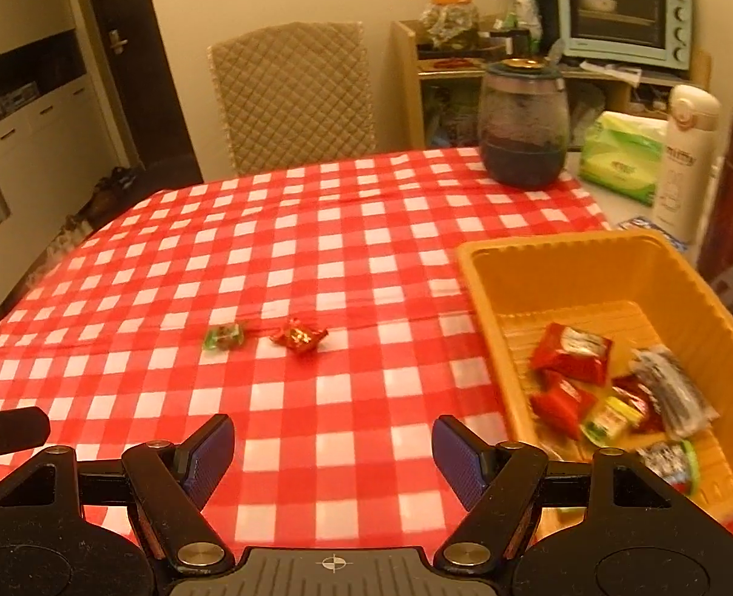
What's the distance from my viewpoint to the green tissue pack near <620, 155> (centimeters)? Tell me briefly. Answer: Depth: 53.8 cm.
What's the distance from my viewpoint to the red candy near <300, 334> (centimeters)? Tell me briefly. Answer: Depth: 38.4 cm.
What's the distance from my viewpoint to the green candy near <224, 335> (centimeters)? Tell me briefly. Answer: Depth: 40.3 cm.
What's the distance from my viewpoint to the quilted chair near <295, 95> (centimeters)? Tell me briefly. Answer: Depth: 114.8 cm.
What's the distance from my viewpoint to the pale blue toaster oven near <623, 10> (centimeters)? Tell me briefly. Answer: Depth: 92.0 cm.
What's the distance from my viewpoint to the dark wrapped bar near <670, 389> (centimeters)? Tell me briefly. Answer: Depth: 28.3 cm.
Find out if the red-and-white checked tablecloth near <334, 258> is farther than 24 cm from the camera
(yes/no) Answer: Yes.
Is the white bottle near <689, 161> or is pixel <579, 9> the farther one from the camera? Tell me briefly. Answer: pixel <579, 9>
